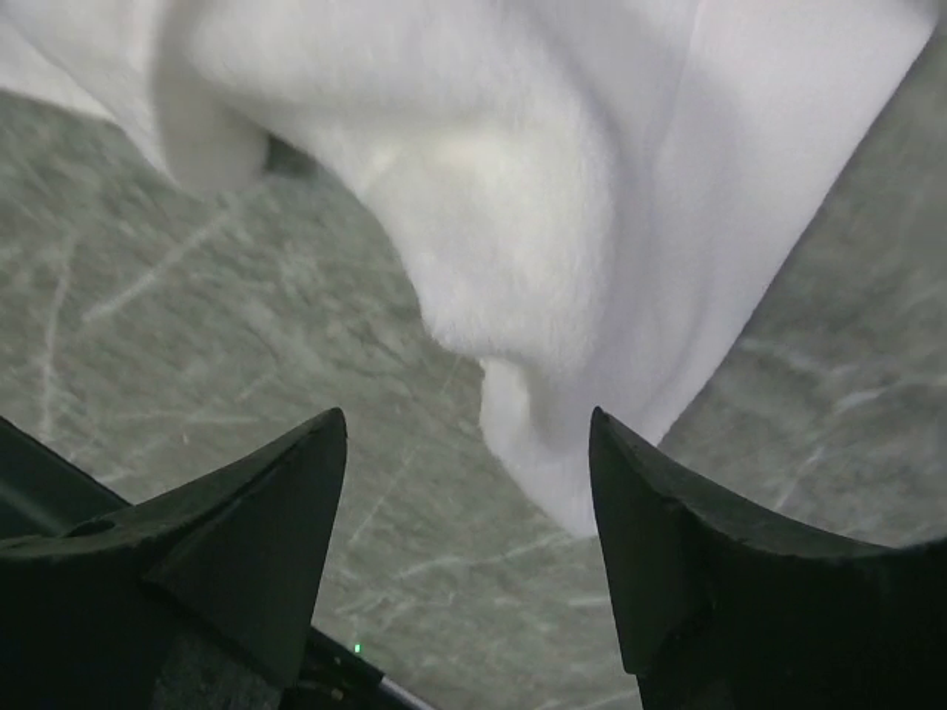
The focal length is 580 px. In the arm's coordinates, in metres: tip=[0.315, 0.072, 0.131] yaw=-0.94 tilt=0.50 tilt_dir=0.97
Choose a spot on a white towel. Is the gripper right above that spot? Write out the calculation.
White towel: at (594, 176)
Going straight down, the gripper lands at: (490, 365)
Gap right in the picture: about 0.028 m
Gap up in the picture: about 0.055 m
Picture right, in the arm's axes = (cos(yaw), sin(yaw)) = (cos(-0.94), sin(-0.94)) = (0.590, -0.808)
Picture up, in the arm's axes = (-sin(yaw), cos(yaw)) = (0.808, 0.590)
Move = gap right * picture right + gap up * picture up = 0.028 * (0.590, -0.808) + 0.055 * (0.808, 0.590) = (0.061, 0.010) m
Target = tip + move = (0.315, 0.072) + (0.061, 0.010) = (0.376, 0.082) m
Distance to move = sqrt(0.061^2 + 0.010^2) = 0.062 m
Lined up (within 0.02 m)? 0.062 >= 0.02, so no
